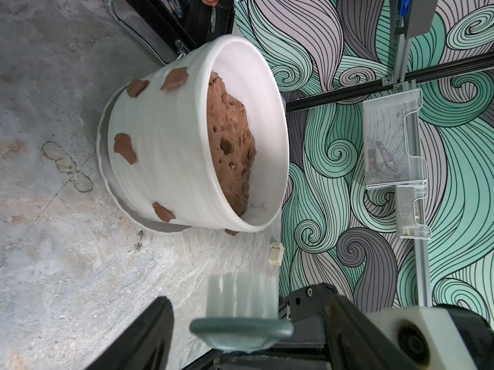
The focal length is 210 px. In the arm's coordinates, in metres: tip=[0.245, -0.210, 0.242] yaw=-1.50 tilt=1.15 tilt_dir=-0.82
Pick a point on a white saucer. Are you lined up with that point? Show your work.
White saucer: pixel (120, 203)
Going straight down, the gripper lands at: (51, 259)
Gap right in the image: about 0.055 m
Gap up in the image: about 0.055 m
Image right, in the arm's axes = (cos(yaw), sin(yaw)) = (cos(-1.50), sin(-1.50)) = (0.071, -0.997)
Image up, in the arm's axes = (-sin(yaw), cos(yaw)) = (0.997, 0.071)
Move = gap right * image right + gap up * image up = 0.055 * (0.071, -0.997) + 0.055 * (0.997, 0.071) = (0.059, -0.051) m
Goal = tip + move = (0.245, -0.210) + (0.059, -0.051) = (0.304, -0.261) m
Distance to move = sqrt(0.059^2 + (-0.051)^2) = 0.078 m
Lined up (within 0.02 m)? 0.078 >= 0.02, so no
